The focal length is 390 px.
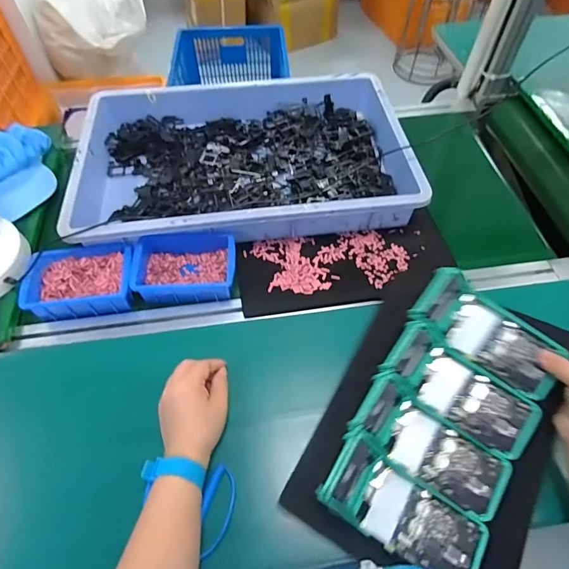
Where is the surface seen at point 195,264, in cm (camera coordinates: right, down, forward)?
(-14.2, -3.3, 62.8)

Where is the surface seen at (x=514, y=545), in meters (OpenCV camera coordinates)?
(0.237, 0.269, 0.402)

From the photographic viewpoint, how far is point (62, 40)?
136.3cm

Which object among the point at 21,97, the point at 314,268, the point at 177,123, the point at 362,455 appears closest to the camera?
the point at 362,455

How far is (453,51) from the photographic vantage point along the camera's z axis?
3.086 ft

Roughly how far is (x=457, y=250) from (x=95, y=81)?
4.751 ft

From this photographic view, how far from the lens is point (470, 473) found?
0.43 m

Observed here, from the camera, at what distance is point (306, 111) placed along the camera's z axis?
0.80 m

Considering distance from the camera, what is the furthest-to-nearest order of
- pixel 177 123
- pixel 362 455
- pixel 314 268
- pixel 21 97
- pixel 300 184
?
1. pixel 21 97
2. pixel 177 123
3. pixel 300 184
4. pixel 314 268
5. pixel 362 455

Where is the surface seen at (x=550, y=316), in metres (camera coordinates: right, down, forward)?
(0.412, 0.049, 0.605)

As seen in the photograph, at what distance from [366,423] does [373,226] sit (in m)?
0.34

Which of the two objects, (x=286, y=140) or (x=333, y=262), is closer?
(x=333, y=262)

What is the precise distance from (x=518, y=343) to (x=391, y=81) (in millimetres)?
2200

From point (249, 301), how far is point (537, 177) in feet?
2.01

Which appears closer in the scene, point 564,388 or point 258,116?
point 564,388

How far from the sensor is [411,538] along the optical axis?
0.40 m

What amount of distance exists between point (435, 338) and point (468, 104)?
2.164 ft

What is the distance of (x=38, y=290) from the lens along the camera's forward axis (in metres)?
0.57

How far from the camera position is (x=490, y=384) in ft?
1.53

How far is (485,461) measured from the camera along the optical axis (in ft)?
1.45

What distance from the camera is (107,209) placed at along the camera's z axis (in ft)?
2.23

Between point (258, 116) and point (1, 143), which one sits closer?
point (1, 143)

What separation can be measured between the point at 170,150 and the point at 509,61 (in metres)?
0.69
